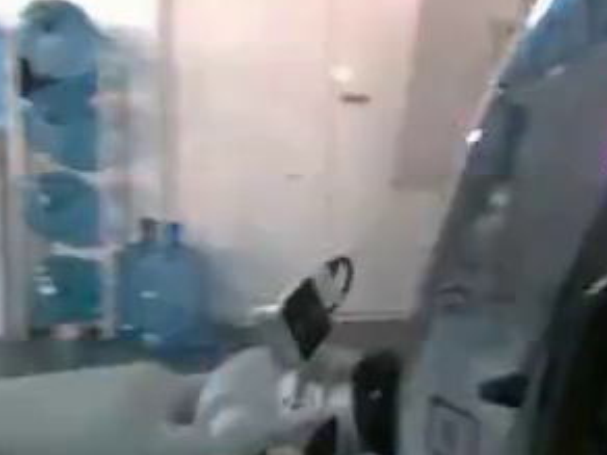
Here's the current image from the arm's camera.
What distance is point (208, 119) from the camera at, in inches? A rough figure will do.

123 in.

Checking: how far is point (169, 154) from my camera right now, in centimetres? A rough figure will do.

312 cm.

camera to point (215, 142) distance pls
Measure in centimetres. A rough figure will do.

313 cm.

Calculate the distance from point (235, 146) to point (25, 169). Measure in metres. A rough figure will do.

0.82 m.

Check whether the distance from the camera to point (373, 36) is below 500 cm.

Yes.

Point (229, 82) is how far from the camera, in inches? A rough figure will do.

122 in.

